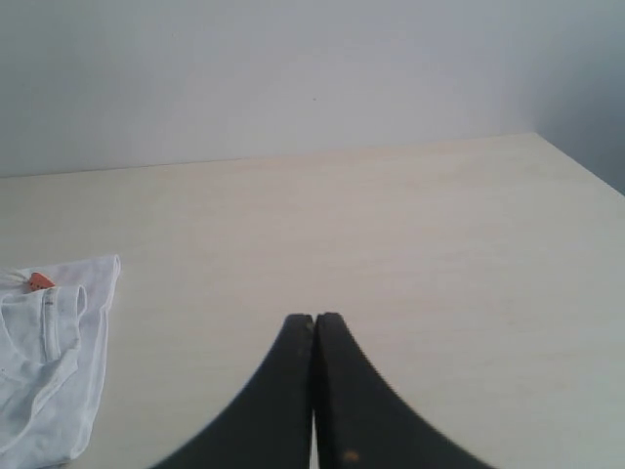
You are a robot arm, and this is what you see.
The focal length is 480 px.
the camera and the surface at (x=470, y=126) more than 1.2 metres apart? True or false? False.
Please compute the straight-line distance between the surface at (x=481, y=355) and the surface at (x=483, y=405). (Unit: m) 0.045
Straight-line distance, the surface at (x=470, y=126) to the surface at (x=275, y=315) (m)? 0.445
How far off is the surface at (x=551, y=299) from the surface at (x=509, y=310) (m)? 0.042
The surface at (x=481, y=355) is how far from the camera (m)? 0.373
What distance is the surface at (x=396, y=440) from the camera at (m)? 0.067
